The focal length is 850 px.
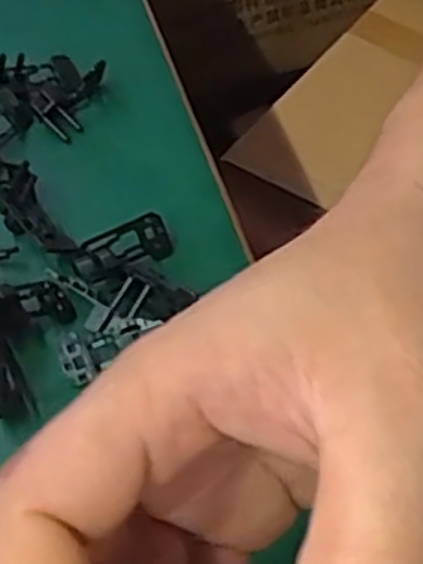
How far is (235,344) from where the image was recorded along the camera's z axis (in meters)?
0.179

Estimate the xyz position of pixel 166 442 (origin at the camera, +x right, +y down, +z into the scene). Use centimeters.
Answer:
(-0.9, 3.3, 17.3)

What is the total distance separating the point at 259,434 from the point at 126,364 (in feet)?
0.105

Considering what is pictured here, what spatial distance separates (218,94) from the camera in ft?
3.707

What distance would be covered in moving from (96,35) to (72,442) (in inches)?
13.24

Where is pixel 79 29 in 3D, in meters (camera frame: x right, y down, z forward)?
(-0.070, -0.134, 0.460)

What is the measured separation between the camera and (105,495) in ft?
0.543

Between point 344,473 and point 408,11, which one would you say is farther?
point 408,11

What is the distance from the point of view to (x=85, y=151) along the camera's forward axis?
40.9 centimetres

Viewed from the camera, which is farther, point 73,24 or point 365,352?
point 73,24

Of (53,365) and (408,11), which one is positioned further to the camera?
(408,11)

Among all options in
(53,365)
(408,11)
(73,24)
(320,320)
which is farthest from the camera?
(408,11)

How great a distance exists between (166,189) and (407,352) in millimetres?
232

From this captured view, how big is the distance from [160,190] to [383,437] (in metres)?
0.242

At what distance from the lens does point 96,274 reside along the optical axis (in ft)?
1.135

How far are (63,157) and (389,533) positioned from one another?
29.2cm

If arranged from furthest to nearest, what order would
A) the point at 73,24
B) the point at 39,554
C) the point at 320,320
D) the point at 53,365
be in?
the point at 73,24 → the point at 53,365 → the point at 320,320 → the point at 39,554

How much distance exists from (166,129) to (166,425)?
26.7 cm

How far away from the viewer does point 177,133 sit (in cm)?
41.6

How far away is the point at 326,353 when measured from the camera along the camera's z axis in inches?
6.93

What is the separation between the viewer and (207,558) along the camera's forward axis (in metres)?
0.221

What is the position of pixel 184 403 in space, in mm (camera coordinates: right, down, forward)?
(-5, 25, 173)

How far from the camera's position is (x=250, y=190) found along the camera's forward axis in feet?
2.512
